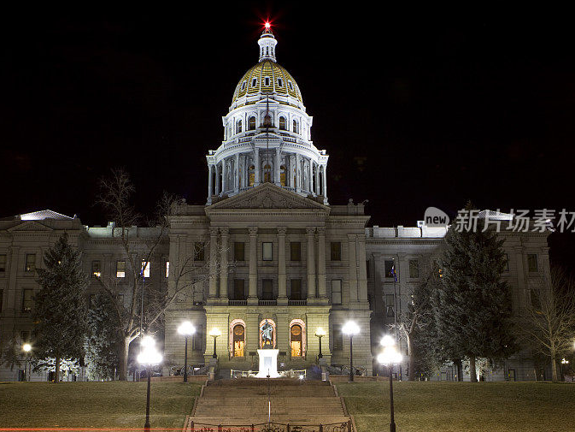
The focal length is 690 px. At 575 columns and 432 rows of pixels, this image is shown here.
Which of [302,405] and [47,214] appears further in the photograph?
[47,214]

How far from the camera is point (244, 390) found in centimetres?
3849

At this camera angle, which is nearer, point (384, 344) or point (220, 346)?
point (384, 344)

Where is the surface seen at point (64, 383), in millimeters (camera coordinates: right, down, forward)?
(-13293, 9985, 40586)

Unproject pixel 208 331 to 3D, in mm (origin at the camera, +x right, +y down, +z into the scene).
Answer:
(-6605, 9693, 57496)

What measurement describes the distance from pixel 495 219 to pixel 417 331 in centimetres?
1844

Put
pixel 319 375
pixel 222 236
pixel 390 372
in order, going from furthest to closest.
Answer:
1. pixel 222 236
2. pixel 319 375
3. pixel 390 372

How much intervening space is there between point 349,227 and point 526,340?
1870 cm

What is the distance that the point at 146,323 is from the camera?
54.6m

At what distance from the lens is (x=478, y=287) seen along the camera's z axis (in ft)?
161

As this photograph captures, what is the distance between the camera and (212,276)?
5878 cm

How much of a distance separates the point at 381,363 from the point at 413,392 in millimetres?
27665

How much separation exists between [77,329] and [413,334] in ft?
92.0

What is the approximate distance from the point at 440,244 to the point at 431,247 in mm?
920

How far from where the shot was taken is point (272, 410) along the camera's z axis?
3388 centimetres

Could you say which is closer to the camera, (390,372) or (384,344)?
(390,372)

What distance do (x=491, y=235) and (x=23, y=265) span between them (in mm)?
43535

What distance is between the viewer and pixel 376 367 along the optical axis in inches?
2494

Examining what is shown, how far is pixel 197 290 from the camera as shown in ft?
203

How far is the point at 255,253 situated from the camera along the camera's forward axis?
6053 cm

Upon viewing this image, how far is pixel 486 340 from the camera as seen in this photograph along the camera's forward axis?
1896 inches

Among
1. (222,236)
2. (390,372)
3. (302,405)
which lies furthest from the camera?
(222,236)

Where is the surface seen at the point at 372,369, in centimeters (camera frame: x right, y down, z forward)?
(724, 1318, 5892)
